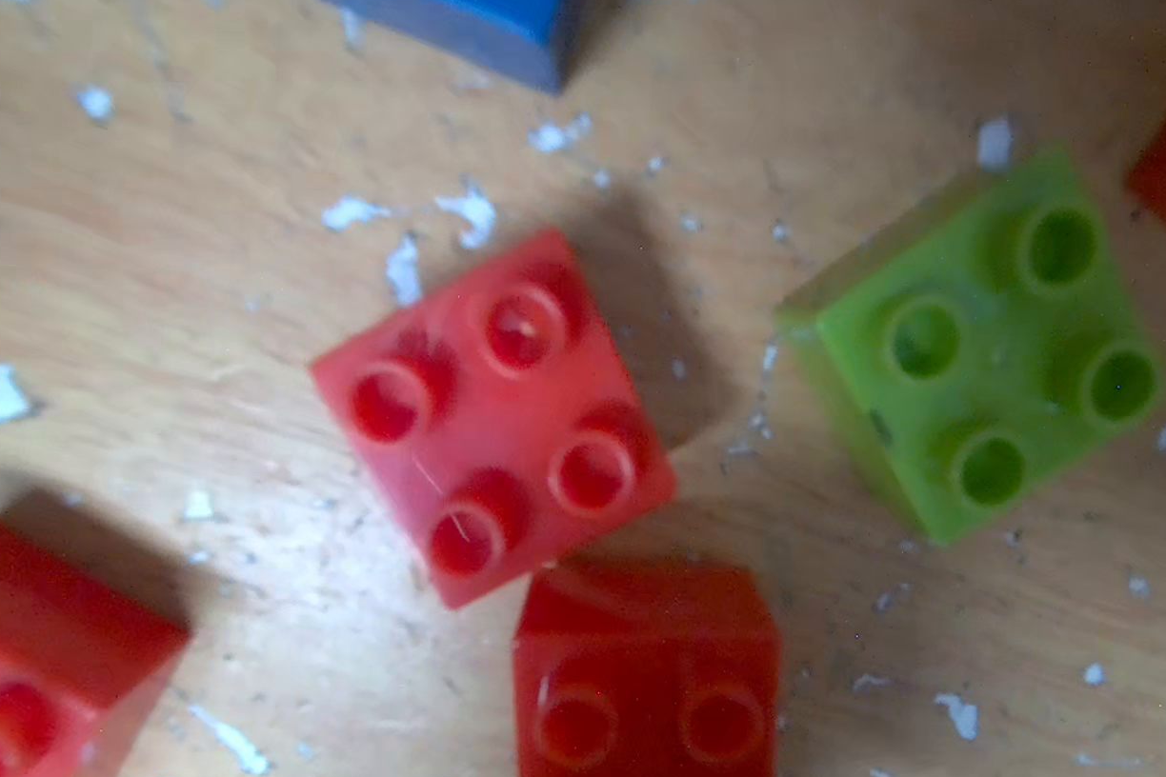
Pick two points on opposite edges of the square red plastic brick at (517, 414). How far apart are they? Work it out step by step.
Actual size ≈ 3.0 cm
Edges: (382, 489), (619, 359)
Size in the image = √((619 - 382)² + (489 - 359)²) = 270 px
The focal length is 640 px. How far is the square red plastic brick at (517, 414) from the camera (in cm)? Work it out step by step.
Depth = focal length × actual size / size in the image = 640 × 3.0 / 270 = 7.1 cm
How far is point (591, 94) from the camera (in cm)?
8.2
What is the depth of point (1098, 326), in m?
0.07
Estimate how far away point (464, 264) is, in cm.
8.6
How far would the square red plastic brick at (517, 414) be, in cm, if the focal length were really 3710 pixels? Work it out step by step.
Depth = focal length × actual size / size in the image = 3710 × 3.0 / 270 = 41.2 cm
